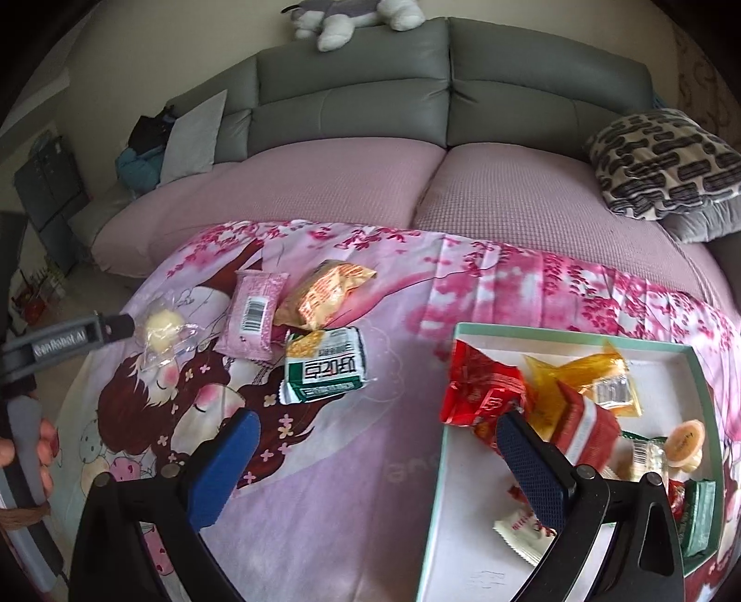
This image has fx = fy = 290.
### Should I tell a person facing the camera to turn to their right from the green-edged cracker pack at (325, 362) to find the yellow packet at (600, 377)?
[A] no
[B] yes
[A]

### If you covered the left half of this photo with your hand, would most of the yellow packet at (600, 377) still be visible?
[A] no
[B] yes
[B]

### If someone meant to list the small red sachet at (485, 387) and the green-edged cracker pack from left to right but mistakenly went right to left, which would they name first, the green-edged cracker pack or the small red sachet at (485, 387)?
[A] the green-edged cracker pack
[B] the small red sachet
[B]

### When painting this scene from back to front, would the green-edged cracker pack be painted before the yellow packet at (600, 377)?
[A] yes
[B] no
[A]

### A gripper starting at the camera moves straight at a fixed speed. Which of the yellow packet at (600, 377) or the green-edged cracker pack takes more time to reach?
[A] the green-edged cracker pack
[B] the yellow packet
[A]

